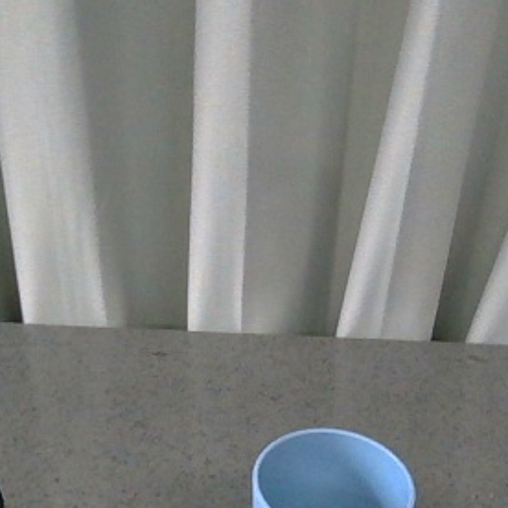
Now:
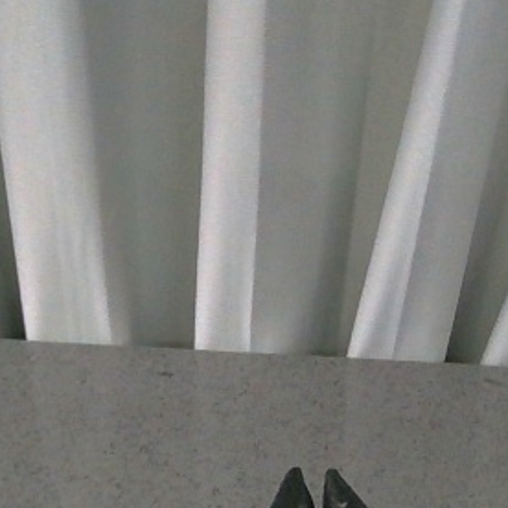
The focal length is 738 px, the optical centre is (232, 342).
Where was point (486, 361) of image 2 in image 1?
[471, 339]
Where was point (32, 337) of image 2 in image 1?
[29, 320]
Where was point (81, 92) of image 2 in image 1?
[75, 80]
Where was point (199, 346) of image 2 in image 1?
[192, 328]
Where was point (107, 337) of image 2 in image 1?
[102, 320]
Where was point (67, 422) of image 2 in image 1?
[64, 400]
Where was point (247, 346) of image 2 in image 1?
[238, 327]
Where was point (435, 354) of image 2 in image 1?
[421, 333]
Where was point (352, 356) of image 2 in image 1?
[340, 335]
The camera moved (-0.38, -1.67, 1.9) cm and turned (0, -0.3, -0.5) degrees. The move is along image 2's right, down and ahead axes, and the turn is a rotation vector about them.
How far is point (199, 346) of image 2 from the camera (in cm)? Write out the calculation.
Match in image 1: (192, 328)
Lens distortion: small
Corrected for the turn = (192, 328) rotated by (0, 0.3, 0.5) degrees = (196, 328)
Disparity in y = 328 - 346 = -18 px
Pixels from centre = 328 - 342 = -14 px
Depth = (focal length × move down - pixels from centre × move ahead) / disparity = (738 × (-1.67) - (-14) × 1.9) / (-18) = (-1232.46 - (-26.6)) / (-18) = -1205.86 / (-18) = 67.0 cm
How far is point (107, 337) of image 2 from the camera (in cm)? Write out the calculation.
Match in image 1: (102, 320)
Lens distortion: small
Corrected for the turn = (102, 320) rotated by (0, 0.3, 0.5) degrees = (106, 319)
Disparity in y = 319 - 337 = -18 px
Pixels from centre = 319 - 342 = -23 px
Depth = (focal length × move down - pixels from centre × move ahead) / disparity = (738 × (-1.67) - (-23) × 1.9) / (-18) = (-1232.46 - (-43.7)) / (-18) = -1188.76 / (-18) = 66.0 cm
